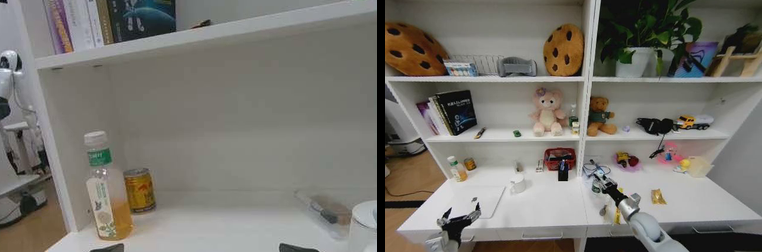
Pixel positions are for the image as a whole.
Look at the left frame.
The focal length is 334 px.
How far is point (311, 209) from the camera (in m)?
0.620
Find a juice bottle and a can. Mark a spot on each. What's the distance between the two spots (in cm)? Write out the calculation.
Juice bottle: pixel (106, 188), depth ≈ 59.6 cm
Can: pixel (139, 189), depth ≈ 71.5 cm
Gap across the image ≈ 4.4 cm
Depth gap = 71.5 - 59.6 = 11.9 cm
Distance = √(gap across the image² + depth gap²) = √(4.4² + 11.9²) = 12.7 cm
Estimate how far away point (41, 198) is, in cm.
308.4
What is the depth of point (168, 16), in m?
0.691
